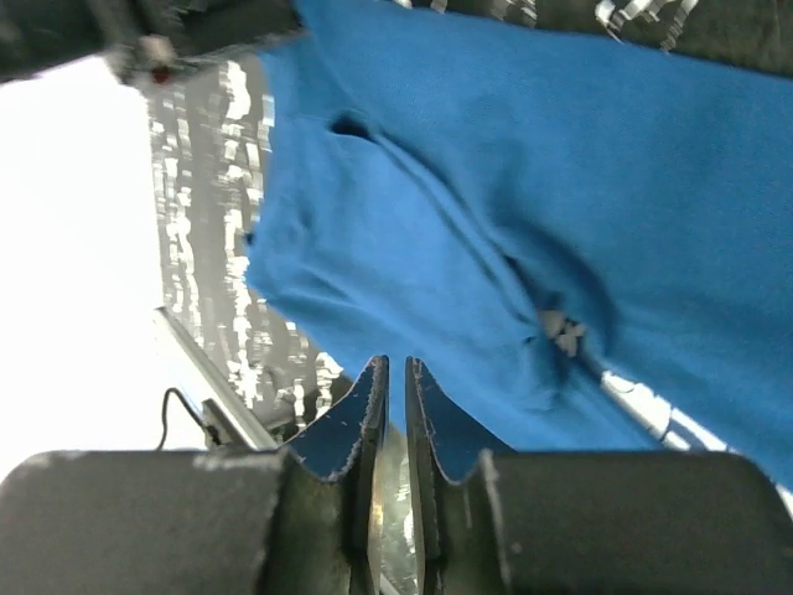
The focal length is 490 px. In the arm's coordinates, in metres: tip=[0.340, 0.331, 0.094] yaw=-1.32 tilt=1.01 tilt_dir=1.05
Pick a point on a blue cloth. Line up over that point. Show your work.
Blue cloth: pixel (477, 174)
Spot straight below the gripper: (522, 325)
Offset right in the image ≈ -0.020 m
Offset up in the image ≈ 0.058 m
Image right, in the arm's axes = (cos(yaw), sin(yaw)) = (cos(-1.32), sin(-1.32)) = (0.248, -0.969)
Image up, in the arm's axes = (-sin(yaw), cos(yaw)) = (0.969, 0.248)
Move = offset right · image right + offset up · image up = -0.020 · (0.248, -0.969) + 0.058 · (0.969, 0.248) = (0.051, 0.034) m
New position = tip + move = (0.340, 0.331) + (0.051, 0.034) = (0.391, 0.365) m
Length of the move = √(0.051² + 0.034²) = 0.061 m
Already lined up (within 0.02 m)? 0.061 ≥ 0.02, so no
